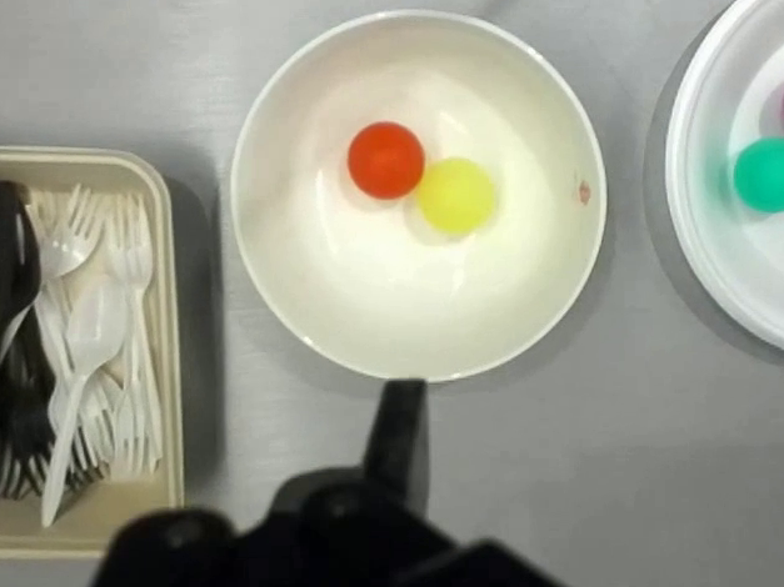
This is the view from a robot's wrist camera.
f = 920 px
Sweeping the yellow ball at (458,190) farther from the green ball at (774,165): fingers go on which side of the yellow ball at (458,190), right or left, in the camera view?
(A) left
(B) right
(B)

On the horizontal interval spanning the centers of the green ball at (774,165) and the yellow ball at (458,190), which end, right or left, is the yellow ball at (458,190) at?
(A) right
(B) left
(B)

